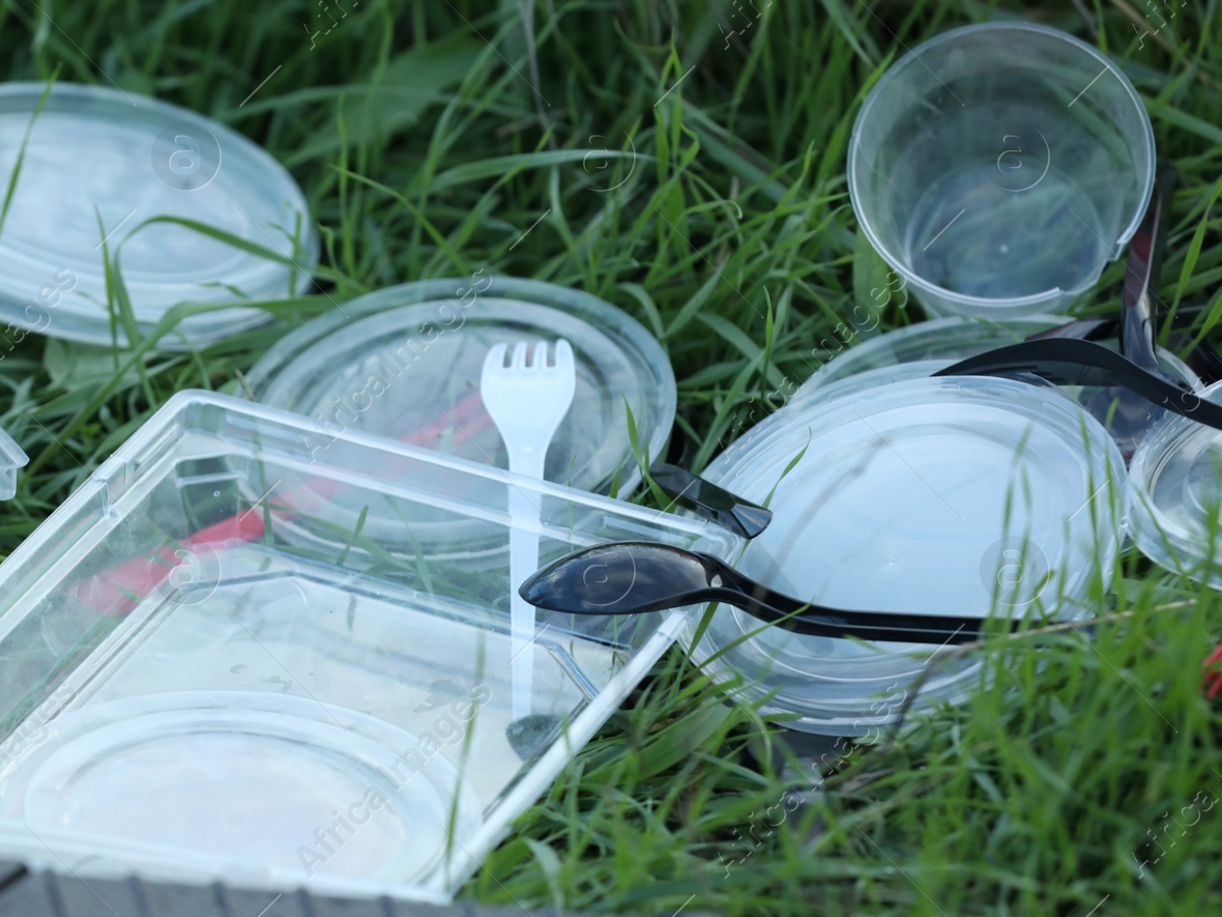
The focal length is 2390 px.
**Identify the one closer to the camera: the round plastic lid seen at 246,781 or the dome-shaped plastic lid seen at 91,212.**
The round plastic lid.

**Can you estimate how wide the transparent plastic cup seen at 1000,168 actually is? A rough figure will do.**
8 cm.

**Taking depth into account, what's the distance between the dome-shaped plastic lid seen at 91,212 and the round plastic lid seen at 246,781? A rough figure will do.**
24 cm.

